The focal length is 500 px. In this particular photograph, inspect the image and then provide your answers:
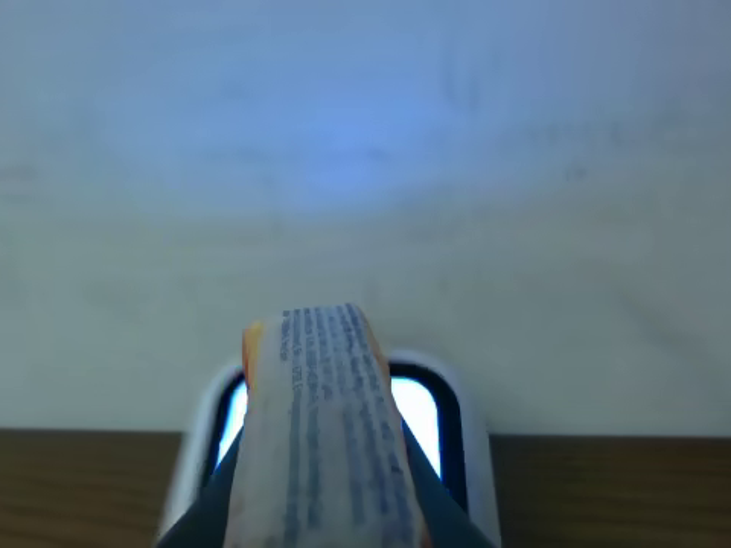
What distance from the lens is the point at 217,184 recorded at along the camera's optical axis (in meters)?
0.182

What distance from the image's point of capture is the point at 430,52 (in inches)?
6.22

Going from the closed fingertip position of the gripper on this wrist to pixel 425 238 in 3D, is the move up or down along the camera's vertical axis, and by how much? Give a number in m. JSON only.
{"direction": "up", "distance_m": 0.048}

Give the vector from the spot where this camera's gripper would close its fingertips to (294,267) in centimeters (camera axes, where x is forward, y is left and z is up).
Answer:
(10.3, 1.9, 3.7)

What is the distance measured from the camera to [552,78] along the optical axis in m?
0.161

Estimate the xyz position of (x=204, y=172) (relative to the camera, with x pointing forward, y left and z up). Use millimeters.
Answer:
(179, 60, 38)

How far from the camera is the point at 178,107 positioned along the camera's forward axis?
0.167 meters

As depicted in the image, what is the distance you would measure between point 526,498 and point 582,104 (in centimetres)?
15.5

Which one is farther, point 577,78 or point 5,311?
point 5,311

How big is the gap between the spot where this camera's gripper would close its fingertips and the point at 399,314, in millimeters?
118

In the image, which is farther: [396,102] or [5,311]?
[5,311]

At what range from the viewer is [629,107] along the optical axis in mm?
165

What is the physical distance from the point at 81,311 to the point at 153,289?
0.041 metres

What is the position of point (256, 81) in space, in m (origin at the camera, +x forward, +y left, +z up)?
(0.162, 0.037, 0.065)

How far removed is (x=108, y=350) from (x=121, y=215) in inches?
2.97

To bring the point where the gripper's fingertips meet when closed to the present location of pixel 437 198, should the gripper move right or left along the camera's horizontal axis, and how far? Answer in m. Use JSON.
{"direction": "right", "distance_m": 0.036}

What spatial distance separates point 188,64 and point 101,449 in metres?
0.195

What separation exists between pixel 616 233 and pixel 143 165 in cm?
17.5

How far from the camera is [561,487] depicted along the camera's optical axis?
8.51 inches

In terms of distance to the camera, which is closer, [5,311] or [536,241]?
[536,241]

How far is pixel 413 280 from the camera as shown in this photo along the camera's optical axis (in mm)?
200

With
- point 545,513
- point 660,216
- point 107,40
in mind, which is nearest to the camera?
point 107,40

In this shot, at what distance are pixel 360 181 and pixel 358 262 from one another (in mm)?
33

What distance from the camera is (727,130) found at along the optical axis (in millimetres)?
167

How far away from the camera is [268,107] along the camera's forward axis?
0.166 m

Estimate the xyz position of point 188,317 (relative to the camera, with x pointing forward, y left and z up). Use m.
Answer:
(0.213, 0.079, -0.019)

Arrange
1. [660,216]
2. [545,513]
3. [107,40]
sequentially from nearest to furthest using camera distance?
[107,40]
[660,216]
[545,513]
